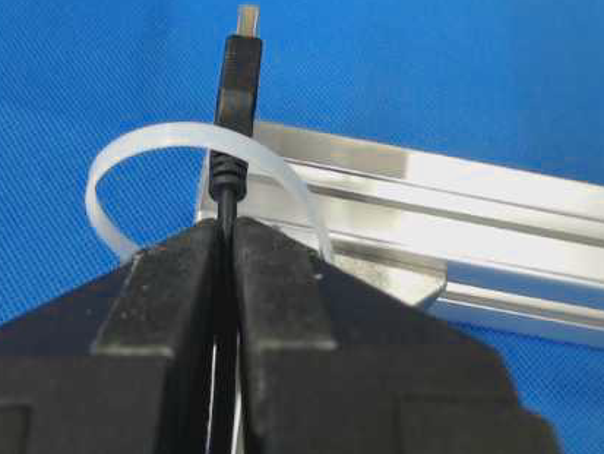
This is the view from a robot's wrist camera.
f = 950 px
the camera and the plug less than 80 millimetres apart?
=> no
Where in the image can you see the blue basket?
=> not found
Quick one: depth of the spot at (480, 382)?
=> approx. 89 millimetres
